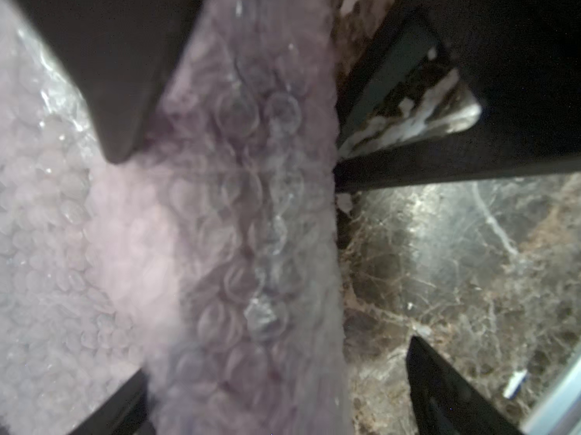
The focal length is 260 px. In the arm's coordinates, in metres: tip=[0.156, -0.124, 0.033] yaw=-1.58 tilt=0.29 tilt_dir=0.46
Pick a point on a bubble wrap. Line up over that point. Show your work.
Bubble wrap: pixel (52, 350)
Spot straight below the gripper: (303, 306)
Offset right in the picture ≈ -0.142 m
Offset up in the picture ≈ -0.037 m
Picture right, in the arm's axes = (cos(yaw), sin(yaw)) = (cos(-1.58), sin(-1.58)) = (-0.009, -1.000)
Picture up, in the arm's axes = (-sin(yaw), cos(yaw)) = (1.000, -0.009)
Move = offset right × picture right + offset up × picture up = -0.142 × (-0.009, -1.000) + (-0.037) × (1.000, -0.009) = (-0.036, 0.142) m
New position = tip + move = (0.156, -0.124) + (-0.036, 0.142) = (0.120, 0.018) m
Distance to move = √((-0.036)² + 0.142²) = 0.146 m
Lined up already (within 0.02 m)? 0.146 ≥ 0.02, so no
